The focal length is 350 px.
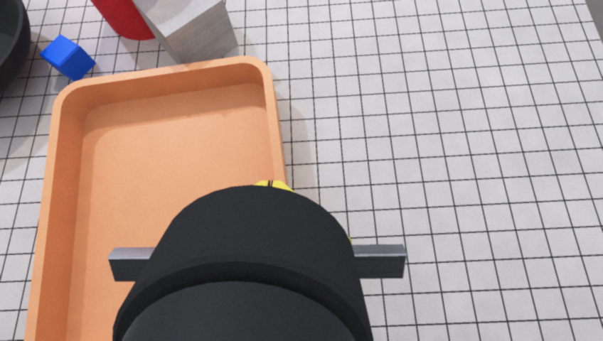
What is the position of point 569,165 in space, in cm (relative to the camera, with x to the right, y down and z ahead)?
(18.3, -0.4, 23.9)

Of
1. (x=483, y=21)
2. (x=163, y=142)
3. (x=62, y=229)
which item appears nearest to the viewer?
(x=62, y=229)

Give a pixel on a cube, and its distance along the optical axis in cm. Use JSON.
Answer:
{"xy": [190, 28], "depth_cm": 24.2}

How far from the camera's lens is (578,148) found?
0.243 meters

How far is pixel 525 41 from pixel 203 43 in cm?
24.9

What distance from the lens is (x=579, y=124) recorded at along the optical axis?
249 mm

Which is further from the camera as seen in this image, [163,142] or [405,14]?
[405,14]

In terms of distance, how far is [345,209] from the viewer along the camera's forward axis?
237 mm

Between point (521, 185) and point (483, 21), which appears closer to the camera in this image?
point (521, 185)

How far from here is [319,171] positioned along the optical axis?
0.247 m

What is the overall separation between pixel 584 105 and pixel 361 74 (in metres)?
0.162

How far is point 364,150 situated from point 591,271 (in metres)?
0.158

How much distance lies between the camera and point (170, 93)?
0.270 m

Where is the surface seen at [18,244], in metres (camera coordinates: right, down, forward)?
(-0.194, 0.051, 0.240)

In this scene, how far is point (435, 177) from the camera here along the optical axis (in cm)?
24.1

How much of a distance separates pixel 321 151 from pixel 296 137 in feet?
0.069

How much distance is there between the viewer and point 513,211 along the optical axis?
0.231 m

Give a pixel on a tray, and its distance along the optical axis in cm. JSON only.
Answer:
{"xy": [139, 176], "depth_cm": 24.9}

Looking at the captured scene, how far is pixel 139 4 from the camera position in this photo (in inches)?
9.63
